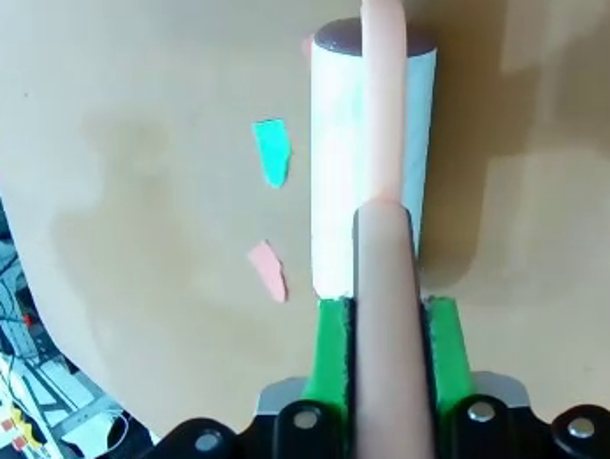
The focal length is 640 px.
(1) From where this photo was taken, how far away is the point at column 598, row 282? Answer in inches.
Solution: 8 in
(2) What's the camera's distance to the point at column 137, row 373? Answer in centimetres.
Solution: 57 cm
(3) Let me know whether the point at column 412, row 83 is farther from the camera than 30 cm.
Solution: no
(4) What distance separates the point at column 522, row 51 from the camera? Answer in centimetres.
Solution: 19 cm
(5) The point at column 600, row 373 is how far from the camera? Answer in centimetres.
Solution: 21 cm
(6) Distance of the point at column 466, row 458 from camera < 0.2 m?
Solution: yes
